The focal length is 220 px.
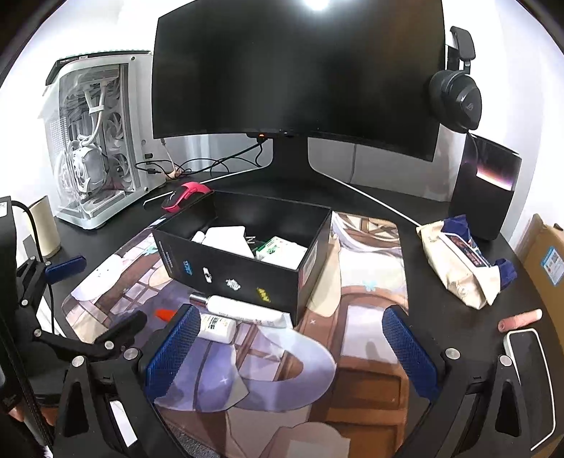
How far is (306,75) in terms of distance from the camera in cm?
30.0

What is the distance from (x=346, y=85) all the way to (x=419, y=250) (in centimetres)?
28.5

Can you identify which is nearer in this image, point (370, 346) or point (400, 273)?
point (370, 346)

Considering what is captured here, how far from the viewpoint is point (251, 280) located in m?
0.185

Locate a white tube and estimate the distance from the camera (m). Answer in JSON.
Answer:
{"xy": [246, 310], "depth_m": 0.192}

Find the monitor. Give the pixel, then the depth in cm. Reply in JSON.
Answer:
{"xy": [296, 66], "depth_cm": 29.6}

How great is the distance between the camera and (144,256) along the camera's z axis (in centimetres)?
29.1

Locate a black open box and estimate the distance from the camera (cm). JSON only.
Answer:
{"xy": [246, 272], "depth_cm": 18.2}

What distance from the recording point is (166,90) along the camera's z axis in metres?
0.383

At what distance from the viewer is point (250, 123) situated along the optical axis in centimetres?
37.4

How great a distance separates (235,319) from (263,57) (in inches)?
15.84

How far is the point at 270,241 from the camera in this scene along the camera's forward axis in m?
0.278

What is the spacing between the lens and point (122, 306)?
0.206 m

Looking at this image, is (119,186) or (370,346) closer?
(370,346)

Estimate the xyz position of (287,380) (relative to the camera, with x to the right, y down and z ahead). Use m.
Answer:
(0.003, 0.121, 0.147)

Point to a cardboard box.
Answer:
(549, 261)

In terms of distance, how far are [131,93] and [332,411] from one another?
672 mm

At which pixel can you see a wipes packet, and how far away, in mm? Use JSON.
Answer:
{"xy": [458, 265], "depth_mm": 223}

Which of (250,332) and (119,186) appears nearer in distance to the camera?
(250,332)

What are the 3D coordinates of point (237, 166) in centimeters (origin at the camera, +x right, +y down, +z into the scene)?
(-13.1, -18.6, 63.0)

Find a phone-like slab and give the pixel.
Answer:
[531, 365]

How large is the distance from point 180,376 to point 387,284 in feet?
0.794

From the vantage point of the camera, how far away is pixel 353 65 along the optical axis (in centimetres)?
26.7
